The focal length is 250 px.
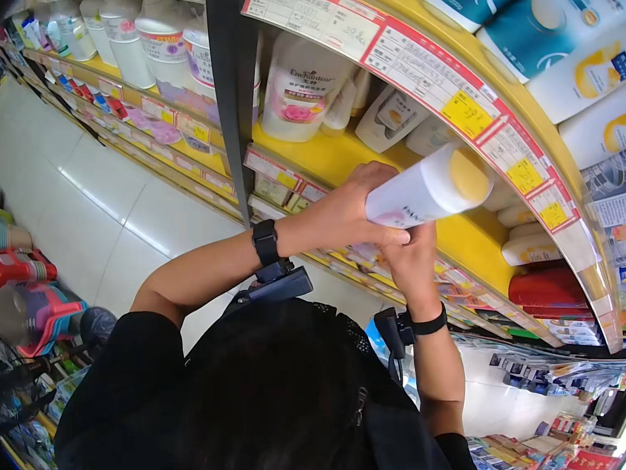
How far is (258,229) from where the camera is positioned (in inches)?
10.83

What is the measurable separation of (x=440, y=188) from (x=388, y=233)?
0.328 feet

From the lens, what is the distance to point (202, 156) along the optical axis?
54.9 cm

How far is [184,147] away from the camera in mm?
539

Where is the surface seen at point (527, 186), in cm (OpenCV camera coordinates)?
(16.0, -3.6, 13.6)

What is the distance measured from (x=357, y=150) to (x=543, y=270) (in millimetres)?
503

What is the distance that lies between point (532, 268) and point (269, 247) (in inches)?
23.20

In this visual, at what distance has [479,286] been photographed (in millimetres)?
415

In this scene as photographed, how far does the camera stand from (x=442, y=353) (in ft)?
0.946

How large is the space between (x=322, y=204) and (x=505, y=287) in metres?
0.460

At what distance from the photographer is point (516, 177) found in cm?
13.6

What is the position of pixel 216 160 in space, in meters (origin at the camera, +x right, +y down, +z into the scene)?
(-0.231, -0.174, 0.550)

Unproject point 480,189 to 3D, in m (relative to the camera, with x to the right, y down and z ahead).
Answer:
(0.129, -0.035, 0.163)

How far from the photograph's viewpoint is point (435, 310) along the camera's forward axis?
284mm

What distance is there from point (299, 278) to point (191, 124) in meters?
0.287

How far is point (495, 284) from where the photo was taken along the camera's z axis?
16.50 inches

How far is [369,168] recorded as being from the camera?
0.284 meters
